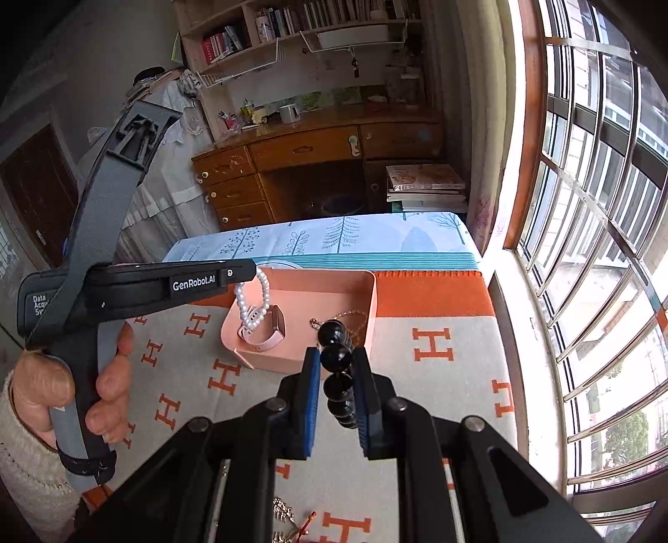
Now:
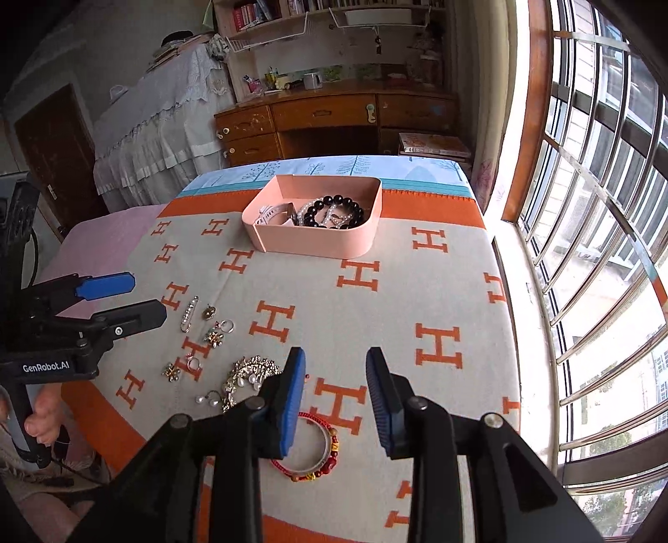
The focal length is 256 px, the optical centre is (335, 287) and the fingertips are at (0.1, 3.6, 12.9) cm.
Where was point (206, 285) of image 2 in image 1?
[198, 404]
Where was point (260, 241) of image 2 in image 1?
[245, 361]
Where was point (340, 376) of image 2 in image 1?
[346, 510]
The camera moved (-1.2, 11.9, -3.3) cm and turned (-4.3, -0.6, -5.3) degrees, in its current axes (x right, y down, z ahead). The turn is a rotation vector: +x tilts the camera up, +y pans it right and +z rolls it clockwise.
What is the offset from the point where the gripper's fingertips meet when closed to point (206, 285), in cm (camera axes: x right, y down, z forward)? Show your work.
Match in image 1: (198, 404)
Lens distortion: too large to triangulate
Estimated depth: about 32.0 cm
Right of the camera: about -17.7 cm
Down from the camera: about -0.3 cm
Offset = (right, down, depth) - fingertips = (-17.7, -0.3, 32.0) - (0.1, 3.6, 12.9) = (-17.8, -3.9, 19.1) cm
Between the fingers? no
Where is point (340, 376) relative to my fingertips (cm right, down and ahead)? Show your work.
Match in image 1: (346, 510)
Lens distortion: too large to triangulate
Estimated depth: about 22.4 cm
Right of the camera: about 0.5 cm
Down from the camera: about 8.1 cm
Offset = (right, down, depth) - fingertips = (0.5, 8.1, 22.4) - (0.1, 3.6, 12.9) = (0.4, 4.5, 9.5) cm
Between the fingers? no
